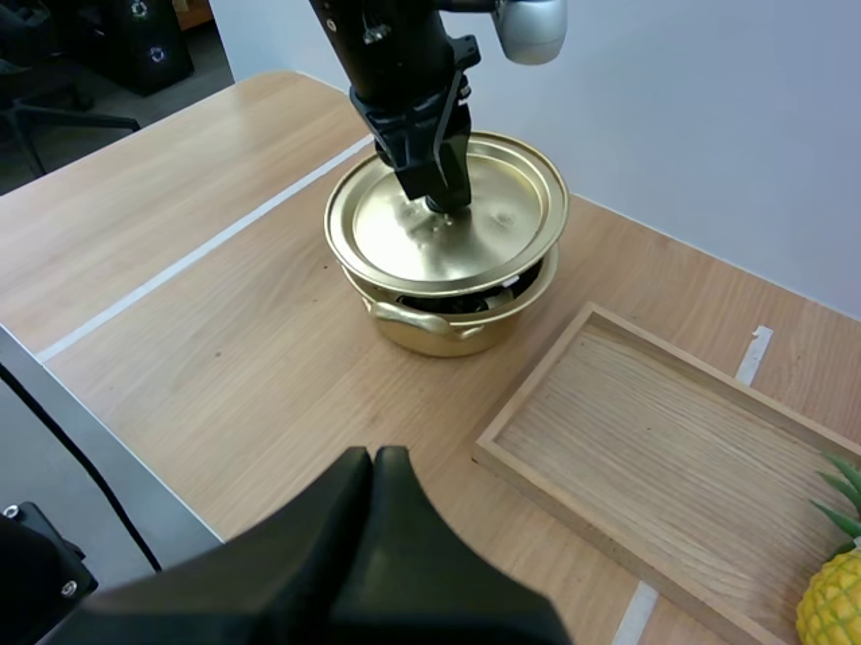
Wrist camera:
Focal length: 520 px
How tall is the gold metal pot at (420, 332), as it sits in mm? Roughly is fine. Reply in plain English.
It's 88mm tall.

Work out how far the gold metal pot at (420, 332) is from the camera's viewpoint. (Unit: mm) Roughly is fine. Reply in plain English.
Roughly 375mm.

